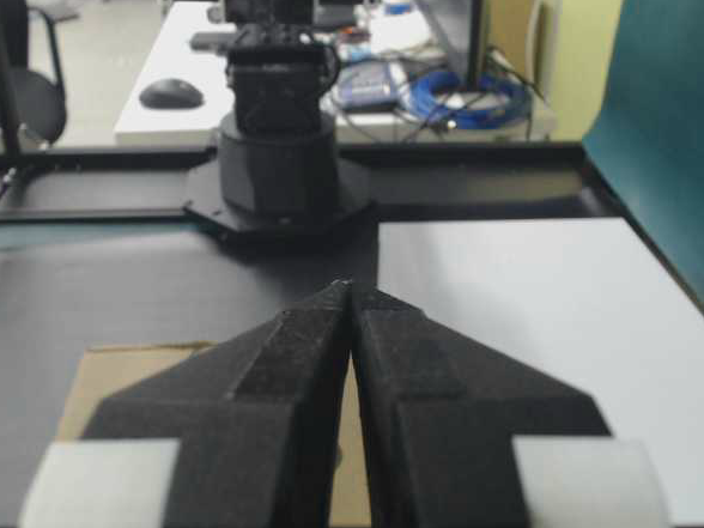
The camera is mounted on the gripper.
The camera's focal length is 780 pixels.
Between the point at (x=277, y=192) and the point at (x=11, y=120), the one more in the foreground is the point at (x=277, y=192).
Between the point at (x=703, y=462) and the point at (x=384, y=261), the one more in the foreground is the point at (x=703, y=462).
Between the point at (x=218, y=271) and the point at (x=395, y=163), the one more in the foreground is the point at (x=218, y=271).
